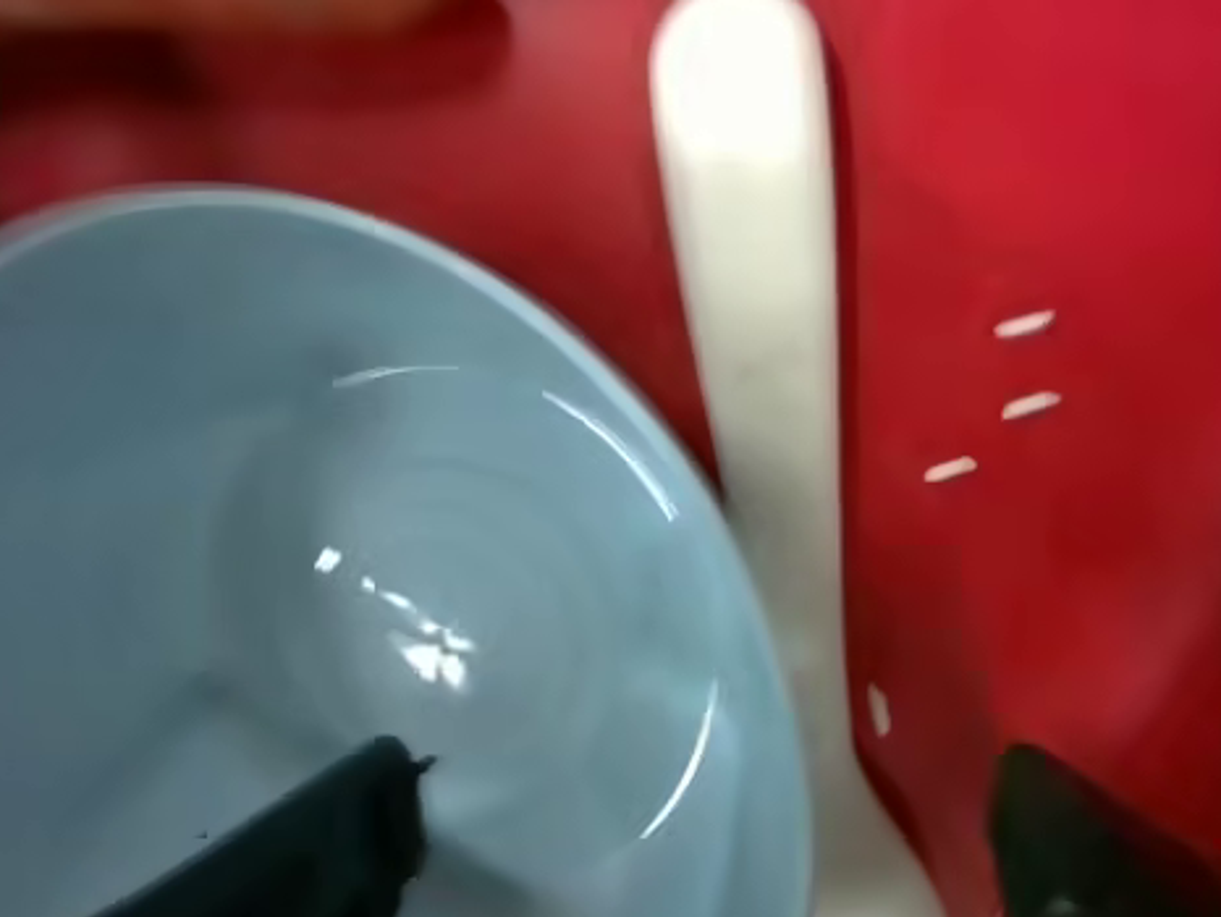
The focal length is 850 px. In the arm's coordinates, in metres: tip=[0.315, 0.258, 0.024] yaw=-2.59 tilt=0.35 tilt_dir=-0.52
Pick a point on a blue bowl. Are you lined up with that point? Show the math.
Blue bowl: at (294, 514)
Spot straight below the gripper: (735, 689)
Gap right in the picture ≈ -0.067 m
Gap up in the picture ≈ 0.023 m
Picture right, in the arm's axes = (cos(yaw), sin(yaw)) = (cos(-2.59), sin(-2.59)) = (-0.852, -0.524)
Picture up, in the arm's axes = (-sin(yaw), cos(yaw)) = (0.524, -0.852)
Move = gap right · picture right + gap up · picture up = -0.067 · (-0.852, -0.524) + 0.023 · (0.524, -0.852) = (0.069, 0.016) m
Target = tip + move = (0.315, 0.258) + (0.069, 0.016) = (0.384, 0.274) m
Length of the move = √(0.069² + 0.016²) = 0.071 m
Lined up (within 0.02 m)? 0.071 ≥ 0.02, so no
